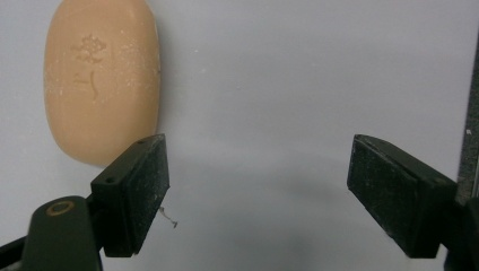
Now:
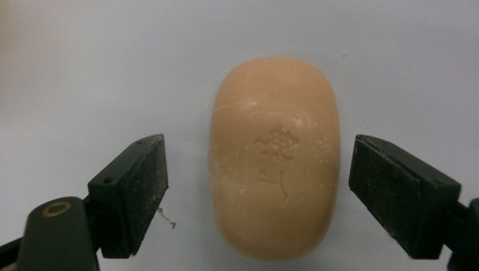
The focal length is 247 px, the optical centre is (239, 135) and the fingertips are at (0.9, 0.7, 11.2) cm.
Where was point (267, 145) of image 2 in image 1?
[80, 51]
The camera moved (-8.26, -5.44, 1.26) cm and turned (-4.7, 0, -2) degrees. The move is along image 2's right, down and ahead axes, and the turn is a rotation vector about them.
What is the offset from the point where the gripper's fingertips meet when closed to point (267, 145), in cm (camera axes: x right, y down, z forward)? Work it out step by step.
Same point in image 1: (80, 51)
Lens distortion: small
Corrected for the turn = (80, 51) rotated by (4.7, 0, 2) degrees = (78, 22)
Disparity in x = 78 − 267 = -189 px
Pixels from centre = 78 − 239 = -161 px
Depth = (focal length × move right − pixels from centre × move ahead) ÷ disparity = (247 × (-8.26) − (-161) × 1.26) ÷ (-189) = (-2040.22 − (-202.86)) ÷ (-189) = -1837.36 ÷ (-189) = 9.7 cm
Right of the camera = (x − centre x) × depth ÷ focal length = (267 − 239) × 9.7 ÷ 247 = 1.1 cm
Down from the camera = (y − centre y) × depth ÷ focal length = (145 − 135) × 9.7 ÷ 247 = 0.4 cm
From the fingertips = (right, down, depth) − fingertips = (1.1, 0.4, 9.7) − (0.9, 0.7, 11.2) = (0.2, -0.3, -1.5) cm
Is that point where the fingertips would close? yes
